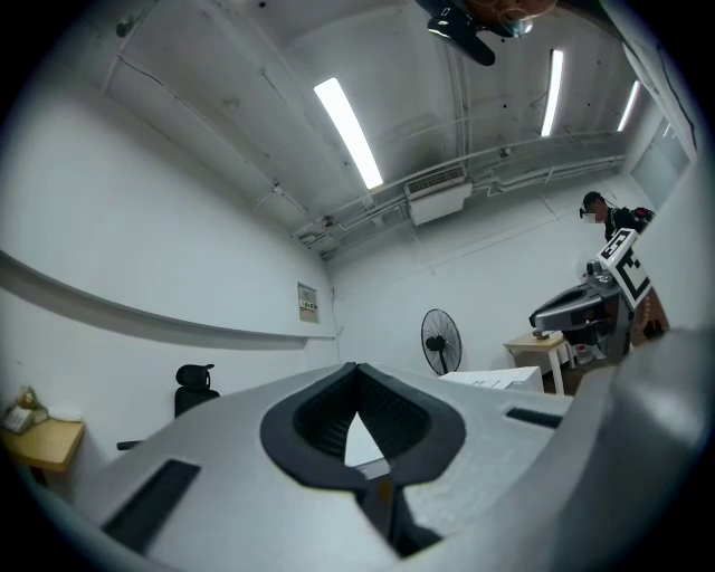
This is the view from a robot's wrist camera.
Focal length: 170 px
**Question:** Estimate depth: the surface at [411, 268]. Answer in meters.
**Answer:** Roughly 2.802 meters from the viewpoint.

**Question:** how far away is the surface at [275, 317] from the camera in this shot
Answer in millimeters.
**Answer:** The depth is 1826 millimeters.

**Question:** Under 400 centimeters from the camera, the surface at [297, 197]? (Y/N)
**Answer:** Y

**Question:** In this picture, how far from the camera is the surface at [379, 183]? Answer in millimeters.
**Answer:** It's roughly 1855 millimeters from the lens.

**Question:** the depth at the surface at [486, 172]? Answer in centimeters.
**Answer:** About 202.9 centimeters from the camera.

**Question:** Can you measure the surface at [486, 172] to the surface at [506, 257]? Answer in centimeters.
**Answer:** Roughly 142.9 centimeters.

